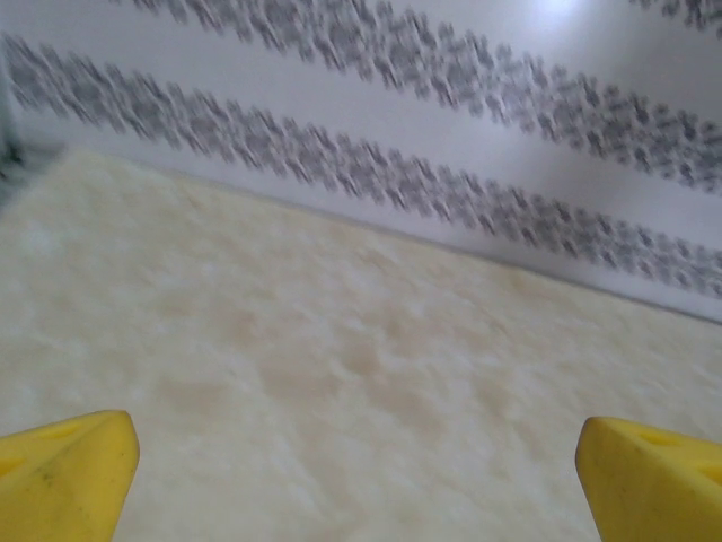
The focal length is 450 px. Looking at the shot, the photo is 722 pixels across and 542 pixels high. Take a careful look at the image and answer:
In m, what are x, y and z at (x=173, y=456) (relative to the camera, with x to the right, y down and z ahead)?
(-0.125, 0.126, 0.305)

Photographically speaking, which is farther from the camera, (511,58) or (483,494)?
(511,58)

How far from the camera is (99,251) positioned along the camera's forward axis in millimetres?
409

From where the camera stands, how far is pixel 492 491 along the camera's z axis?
35.5cm

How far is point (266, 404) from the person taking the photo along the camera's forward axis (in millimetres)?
352

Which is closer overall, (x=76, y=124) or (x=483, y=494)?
(x=483, y=494)

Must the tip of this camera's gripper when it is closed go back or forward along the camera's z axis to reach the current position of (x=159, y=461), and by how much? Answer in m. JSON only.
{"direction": "forward", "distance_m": 0.206}

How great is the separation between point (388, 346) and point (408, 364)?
0.085ft

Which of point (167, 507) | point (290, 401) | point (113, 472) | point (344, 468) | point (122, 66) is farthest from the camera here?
point (122, 66)

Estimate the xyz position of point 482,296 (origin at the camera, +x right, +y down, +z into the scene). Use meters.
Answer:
(0.152, 0.026, 0.525)

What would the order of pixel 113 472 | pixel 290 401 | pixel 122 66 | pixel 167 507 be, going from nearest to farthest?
pixel 113 472 → pixel 167 507 → pixel 290 401 → pixel 122 66

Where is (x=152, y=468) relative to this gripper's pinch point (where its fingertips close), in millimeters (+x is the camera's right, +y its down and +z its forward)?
(-136, 95, 202)

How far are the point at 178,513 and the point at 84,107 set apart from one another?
16.43 inches

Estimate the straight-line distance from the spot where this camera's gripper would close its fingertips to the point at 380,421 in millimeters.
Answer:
291

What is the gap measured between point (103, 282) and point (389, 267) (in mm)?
291

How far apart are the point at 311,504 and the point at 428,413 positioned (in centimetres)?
13.0

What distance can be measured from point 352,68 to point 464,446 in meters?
0.37

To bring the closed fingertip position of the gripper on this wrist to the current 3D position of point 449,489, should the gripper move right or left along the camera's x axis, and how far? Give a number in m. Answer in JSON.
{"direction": "right", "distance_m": 0.074}

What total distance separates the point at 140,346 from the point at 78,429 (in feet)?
0.99

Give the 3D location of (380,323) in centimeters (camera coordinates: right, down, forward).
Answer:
(2.7, 4.9, 44.8)

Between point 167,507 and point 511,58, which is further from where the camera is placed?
point 511,58

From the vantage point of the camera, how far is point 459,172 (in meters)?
0.50

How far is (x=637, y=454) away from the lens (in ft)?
0.25

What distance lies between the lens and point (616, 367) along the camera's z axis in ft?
1.66

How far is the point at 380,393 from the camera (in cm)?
39.0

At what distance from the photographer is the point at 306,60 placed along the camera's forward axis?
430 millimetres

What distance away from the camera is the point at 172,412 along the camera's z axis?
325 millimetres
